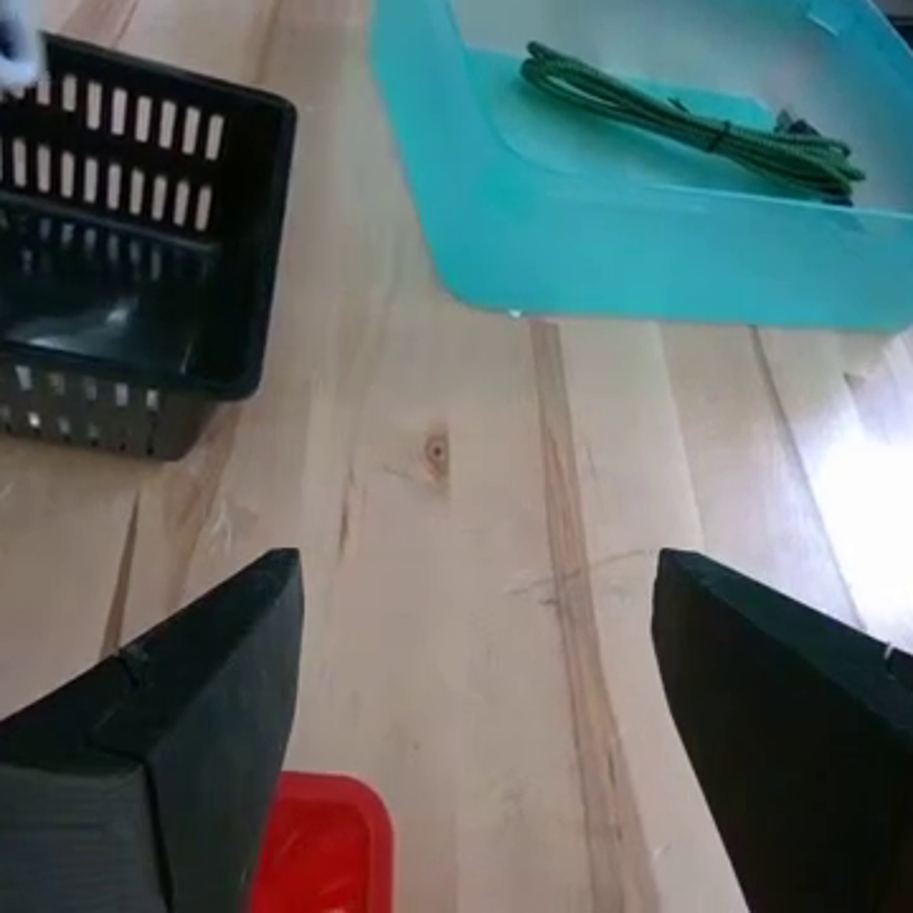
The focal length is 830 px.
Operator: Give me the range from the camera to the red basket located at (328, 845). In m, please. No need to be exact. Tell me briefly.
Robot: Maybe 0.14 m.
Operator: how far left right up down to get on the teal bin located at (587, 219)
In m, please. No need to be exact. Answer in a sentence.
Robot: Move 0.04 m right and 0.03 m up to align with the teal bin located at (587, 219).
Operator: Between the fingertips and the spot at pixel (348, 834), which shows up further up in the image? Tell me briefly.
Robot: In the image, the fingertips appear further up.
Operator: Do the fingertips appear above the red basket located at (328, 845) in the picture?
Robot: Yes.
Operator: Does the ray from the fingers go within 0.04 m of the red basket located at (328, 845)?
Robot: no
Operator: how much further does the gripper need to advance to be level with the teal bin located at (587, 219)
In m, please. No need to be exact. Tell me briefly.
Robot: Looks like 0.18 m.
